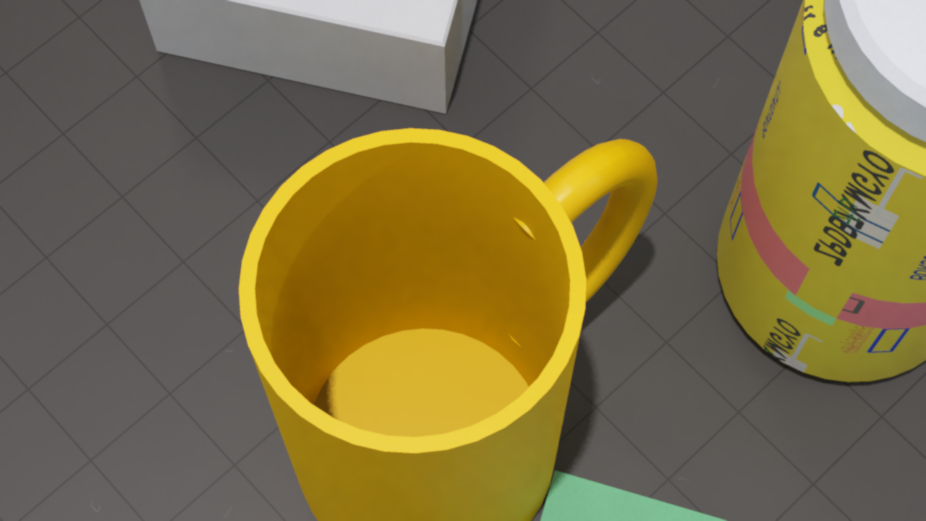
estimated 3D distance, the mug near x=430, y=318 to the spot at x=275, y=68: 8.6 centimetres.
d(the spot at x=480, y=209, the spot at x=727, y=414): 11.0 centimetres.
camera-to-mug near x=430, y=318 distance: 41.9 centimetres.
farther of the spot at x=282, y=170 and the spot at x=480, y=209: The spot at x=282, y=170.
lens-to-spot at x=915, y=323 distance: 38.0 centimetres.
straight-line distance the spot at x=298, y=415 to the spot at x=915, y=323: 15.3 centimetres.
the spot at x=727, y=414 camera range: 42.2 centimetres.
estimated depth of the spot at x=275, y=68: 45.2 centimetres.
